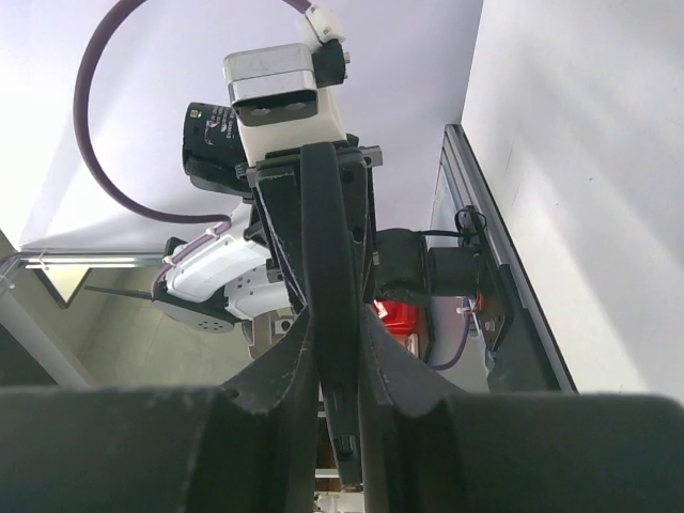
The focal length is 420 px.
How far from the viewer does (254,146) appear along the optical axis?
232 mm

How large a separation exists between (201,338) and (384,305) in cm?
263.0

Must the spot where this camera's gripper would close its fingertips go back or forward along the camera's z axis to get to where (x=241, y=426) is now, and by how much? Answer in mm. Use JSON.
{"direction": "back", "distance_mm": 106}

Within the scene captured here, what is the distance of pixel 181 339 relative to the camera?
3202 mm

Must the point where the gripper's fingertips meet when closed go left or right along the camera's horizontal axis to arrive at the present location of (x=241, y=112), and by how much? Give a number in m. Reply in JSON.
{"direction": "left", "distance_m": 0.051}

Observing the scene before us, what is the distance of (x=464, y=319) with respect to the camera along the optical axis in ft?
1.937

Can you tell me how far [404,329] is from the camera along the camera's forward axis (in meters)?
0.920

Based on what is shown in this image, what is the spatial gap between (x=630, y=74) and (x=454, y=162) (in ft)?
1.382

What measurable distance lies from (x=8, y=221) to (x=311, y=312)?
1.048 metres

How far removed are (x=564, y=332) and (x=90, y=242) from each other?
0.954 meters

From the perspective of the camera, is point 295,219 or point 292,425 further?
point 295,219

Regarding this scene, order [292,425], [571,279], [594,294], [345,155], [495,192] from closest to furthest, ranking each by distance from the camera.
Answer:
[292,425] → [345,155] → [594,294] → [571,279] → [495,192]

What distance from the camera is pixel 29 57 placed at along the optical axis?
63.4 cm

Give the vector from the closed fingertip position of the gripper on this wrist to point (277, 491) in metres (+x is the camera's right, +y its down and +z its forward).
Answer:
(-0.008, 0.017, -0.088)

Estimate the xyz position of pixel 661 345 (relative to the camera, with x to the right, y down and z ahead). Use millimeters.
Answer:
(173, 46, 225)

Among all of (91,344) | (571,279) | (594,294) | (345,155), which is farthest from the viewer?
(91,344)

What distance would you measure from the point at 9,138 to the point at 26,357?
238.8 centimetres

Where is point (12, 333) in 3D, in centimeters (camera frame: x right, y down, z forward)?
(-195.7, 42.5, 244.1)

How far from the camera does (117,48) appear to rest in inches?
24.55

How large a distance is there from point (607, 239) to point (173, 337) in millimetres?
3357

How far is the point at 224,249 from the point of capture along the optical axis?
0.423m

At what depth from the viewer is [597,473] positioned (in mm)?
29

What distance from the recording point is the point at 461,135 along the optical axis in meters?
0.684

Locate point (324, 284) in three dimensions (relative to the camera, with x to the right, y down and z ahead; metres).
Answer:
(-0.005, 0.006, 0.115)

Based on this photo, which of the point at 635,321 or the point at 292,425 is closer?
the point at 292,425

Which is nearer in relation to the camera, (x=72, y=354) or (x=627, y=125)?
(x=627, y=125)

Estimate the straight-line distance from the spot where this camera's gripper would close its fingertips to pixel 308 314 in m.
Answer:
0.025
